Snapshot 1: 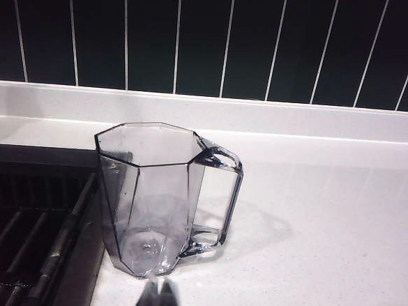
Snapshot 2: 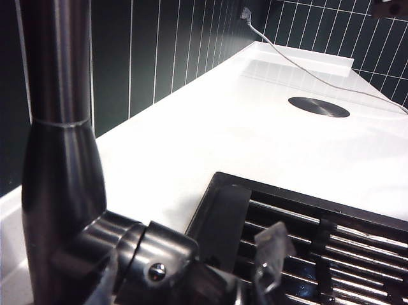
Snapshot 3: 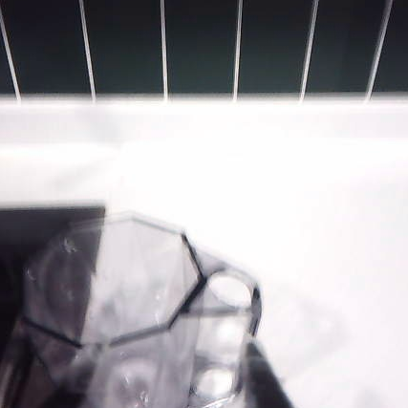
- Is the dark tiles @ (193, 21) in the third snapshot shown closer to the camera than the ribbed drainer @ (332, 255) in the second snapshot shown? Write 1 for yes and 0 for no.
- 0
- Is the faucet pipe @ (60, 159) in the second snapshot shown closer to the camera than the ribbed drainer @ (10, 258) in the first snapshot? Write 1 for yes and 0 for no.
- 1
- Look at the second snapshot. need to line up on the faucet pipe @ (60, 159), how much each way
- left 0.058 m, up 0.014 m
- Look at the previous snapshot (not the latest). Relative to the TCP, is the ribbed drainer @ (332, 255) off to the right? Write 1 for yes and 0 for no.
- 1
